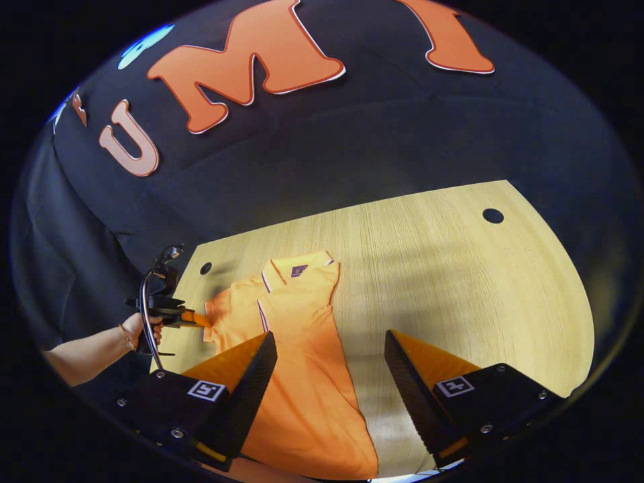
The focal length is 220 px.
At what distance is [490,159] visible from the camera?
14.76 inches

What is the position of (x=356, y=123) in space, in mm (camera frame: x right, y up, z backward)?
(68, 267, -365)

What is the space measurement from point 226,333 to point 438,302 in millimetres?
440

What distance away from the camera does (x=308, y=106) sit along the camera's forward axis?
1.113 ft

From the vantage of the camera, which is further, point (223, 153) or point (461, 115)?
point (223, 153)

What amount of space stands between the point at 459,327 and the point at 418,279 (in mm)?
128

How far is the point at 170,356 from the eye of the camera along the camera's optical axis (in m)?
0.40

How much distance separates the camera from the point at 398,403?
207mm

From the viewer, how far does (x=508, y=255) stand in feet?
0.99

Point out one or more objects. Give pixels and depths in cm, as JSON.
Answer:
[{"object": "shirt", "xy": [302, 349], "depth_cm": 33.5}, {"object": "dark cloth wall", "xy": [363, 148], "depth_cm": 42.2}]

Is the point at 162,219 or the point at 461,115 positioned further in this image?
the point at 162,219

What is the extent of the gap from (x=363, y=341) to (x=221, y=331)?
1.070 ft

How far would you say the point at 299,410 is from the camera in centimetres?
24.0

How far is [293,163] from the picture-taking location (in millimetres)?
471

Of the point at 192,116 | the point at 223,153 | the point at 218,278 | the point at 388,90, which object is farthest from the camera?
the point at 218,278

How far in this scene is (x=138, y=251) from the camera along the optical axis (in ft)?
2.20

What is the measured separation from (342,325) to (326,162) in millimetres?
388

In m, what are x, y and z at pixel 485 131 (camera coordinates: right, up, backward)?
(0.357, 0.280, -0.309)
